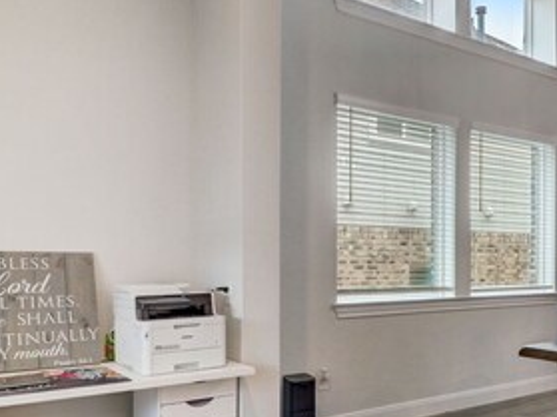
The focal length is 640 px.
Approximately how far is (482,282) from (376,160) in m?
1.46

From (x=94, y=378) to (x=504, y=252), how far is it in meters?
3.57

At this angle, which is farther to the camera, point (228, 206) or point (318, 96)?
point (318, 96)

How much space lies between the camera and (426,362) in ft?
15.4

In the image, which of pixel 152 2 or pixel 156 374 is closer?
pixel 156 374

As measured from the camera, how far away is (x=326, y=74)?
4430 mm

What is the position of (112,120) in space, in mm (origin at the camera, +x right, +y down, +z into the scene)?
(-868, -463, 3718)

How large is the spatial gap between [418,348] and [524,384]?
4.26 ft

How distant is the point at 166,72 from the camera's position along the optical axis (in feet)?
12.8

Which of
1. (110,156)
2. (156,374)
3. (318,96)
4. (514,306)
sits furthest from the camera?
(514,306)

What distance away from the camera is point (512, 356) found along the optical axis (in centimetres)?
519

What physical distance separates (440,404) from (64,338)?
109 inches

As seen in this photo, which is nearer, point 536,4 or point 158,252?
point 158,252

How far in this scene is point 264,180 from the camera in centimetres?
344

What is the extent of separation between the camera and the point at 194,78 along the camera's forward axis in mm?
3926

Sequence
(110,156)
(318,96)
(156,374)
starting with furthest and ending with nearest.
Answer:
(318,96)
(110,156)
(156,374)

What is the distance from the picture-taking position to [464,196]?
16.3 feet

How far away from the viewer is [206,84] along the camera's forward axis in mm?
3785

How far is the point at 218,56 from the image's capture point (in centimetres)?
366

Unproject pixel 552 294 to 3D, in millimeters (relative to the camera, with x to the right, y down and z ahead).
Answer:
(2486, 774, 5489)

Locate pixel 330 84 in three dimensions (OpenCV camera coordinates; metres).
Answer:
(0.37, -0.83, 4.44)

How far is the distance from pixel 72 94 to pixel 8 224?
0.75m

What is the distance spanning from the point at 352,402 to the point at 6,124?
2.68 m
